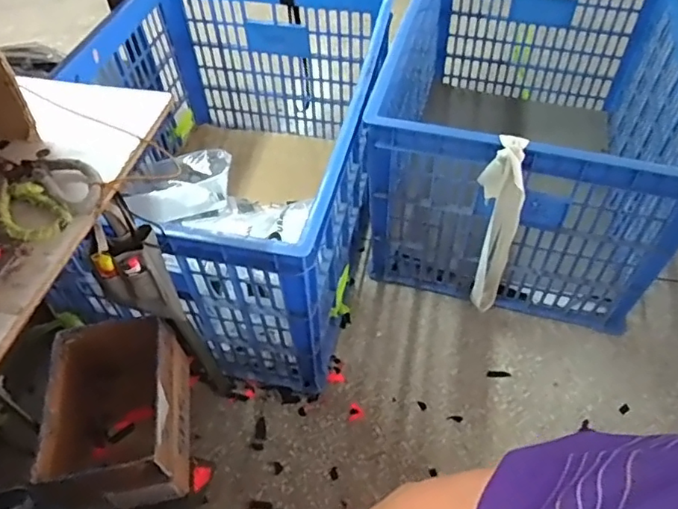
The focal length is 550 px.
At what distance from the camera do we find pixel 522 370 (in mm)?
1196

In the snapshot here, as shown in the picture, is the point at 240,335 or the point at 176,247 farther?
the point at 240,335

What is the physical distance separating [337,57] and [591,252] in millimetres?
789

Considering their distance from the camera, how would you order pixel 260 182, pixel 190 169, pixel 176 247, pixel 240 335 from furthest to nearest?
pixel 260 182 → pixel 190 169 → pixel 240 335 → pixel 176 247

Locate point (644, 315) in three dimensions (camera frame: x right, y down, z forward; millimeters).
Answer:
(709, 141, 1266)

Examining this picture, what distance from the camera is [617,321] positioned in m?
1.248

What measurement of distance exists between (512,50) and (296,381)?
113.2 cm

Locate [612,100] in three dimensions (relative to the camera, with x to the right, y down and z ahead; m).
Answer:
(0.826, -0.464, 1.602)

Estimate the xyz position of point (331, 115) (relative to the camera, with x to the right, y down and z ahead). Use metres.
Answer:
(-0.022, -0.401, 1.564)

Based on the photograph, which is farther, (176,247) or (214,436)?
(214,436)

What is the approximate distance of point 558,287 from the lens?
47.53 inches

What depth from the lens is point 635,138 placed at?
134.5cm

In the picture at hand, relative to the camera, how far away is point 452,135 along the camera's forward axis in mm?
943

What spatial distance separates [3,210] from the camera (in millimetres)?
589

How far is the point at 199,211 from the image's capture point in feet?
4.080

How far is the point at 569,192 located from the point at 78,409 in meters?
0.929

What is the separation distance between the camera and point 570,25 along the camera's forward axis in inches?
58.13

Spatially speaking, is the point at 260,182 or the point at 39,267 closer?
the point at 39,267

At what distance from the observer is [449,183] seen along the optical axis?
3.556 feet

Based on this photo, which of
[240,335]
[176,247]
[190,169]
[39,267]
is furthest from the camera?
[190,169]

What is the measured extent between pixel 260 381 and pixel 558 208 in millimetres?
706

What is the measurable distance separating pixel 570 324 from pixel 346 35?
88.0cm

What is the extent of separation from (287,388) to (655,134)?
1.016 metres
